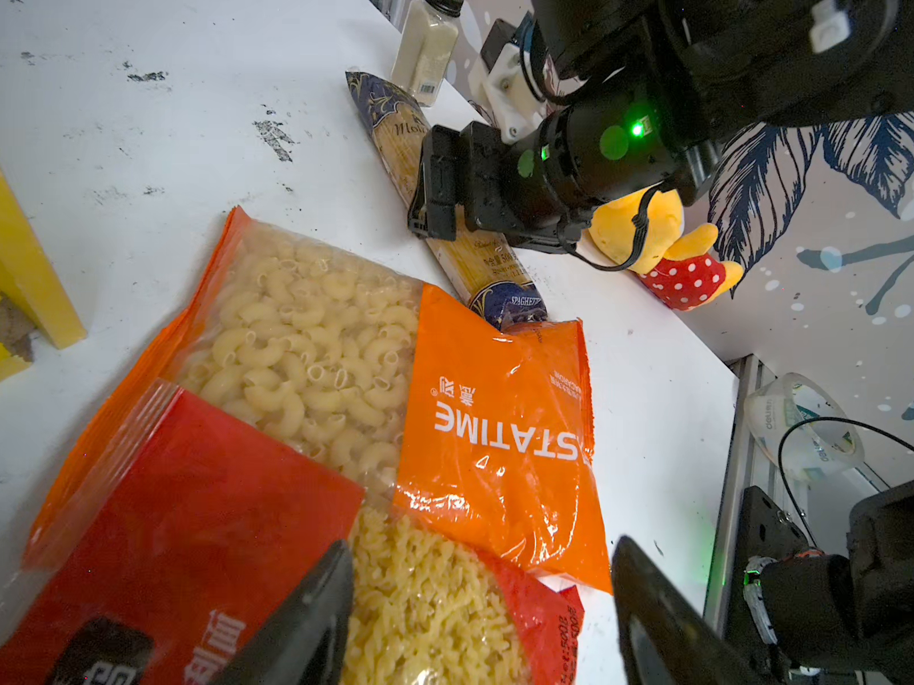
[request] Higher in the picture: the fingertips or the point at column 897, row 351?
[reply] The point at column 897, row 351
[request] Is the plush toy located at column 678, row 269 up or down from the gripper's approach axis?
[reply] Down
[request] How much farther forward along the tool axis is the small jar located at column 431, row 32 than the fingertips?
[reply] About 40.8 cm
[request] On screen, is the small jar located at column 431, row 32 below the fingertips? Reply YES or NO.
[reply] NO
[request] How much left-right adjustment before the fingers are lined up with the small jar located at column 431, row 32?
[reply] 4.8 cm left
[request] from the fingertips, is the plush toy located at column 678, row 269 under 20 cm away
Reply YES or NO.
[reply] NO
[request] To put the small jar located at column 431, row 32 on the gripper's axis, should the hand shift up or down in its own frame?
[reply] Up
